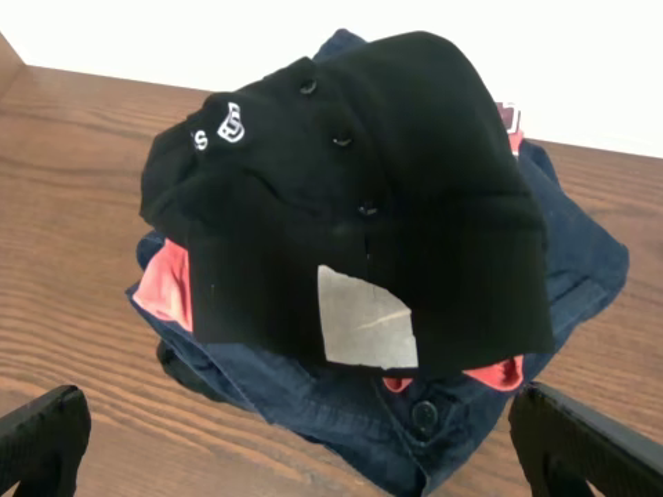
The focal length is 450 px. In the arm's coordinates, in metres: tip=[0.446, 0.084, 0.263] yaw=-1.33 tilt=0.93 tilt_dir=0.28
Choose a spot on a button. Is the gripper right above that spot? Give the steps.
Button: pixel (426, 414)
Spot straight below the gripper: (319, 458)
Error right in the image ≈ 0.062 m
Error up in the image ≈ 0.020 m
Image right, in the arm's axes = (cos(yaw), sin(yaw)) = (cos(-1.33), sin(-1.33)) = (0.238, -0.971)
Image up, in the arm's axes = (-sin(yaw), cos(yaw)) = (0.971, 0.238)
Move = error right × image right + error up × image up = 0.062 × (0.238, -0.971) + 0.020 × (0.971, 0.238) = (0.034, -0.055) m
New position = tip + move = (0.446, 0.084) + (0.034, -0.055) = (0.480, 0.029) m
Distance to move = √(0.034² + (-0.055)²) = 0.065 m
Lined up (within 0.02 m)? 0.065 ≥ 0.02, so no
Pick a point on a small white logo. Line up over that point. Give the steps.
Small white logo: pixel (232, 131)
Spot straight below the gripper: (319, 458)
Error right in the image ≈ -0.043 m
Error up in the image ≈ 0.159 m
Image right, in the arm's axes = (cos(yaw), sin(yaw)) = (cos(-1.33), sin(-1.33)) = (0.238, -0.971)
Image up, in the arm's axes = (-sin(yaw), cos(yaw)) = (0.971, 0.238)
Move = error right × image right + error up × image up = -0.043 × (0.238, -0.971) + 0.159 × (0.971, 0.238) = (0.144, 0.080) m
New position = tip + move = (0.446, 0.084) + (0.144, 0.080) = (0.590, 0.164) m
Distance to move = √(0.144² + 0.080²) = 0.165 m
Lined up already (within 0.02 m)? 0.165 ≥ 0.02, so no
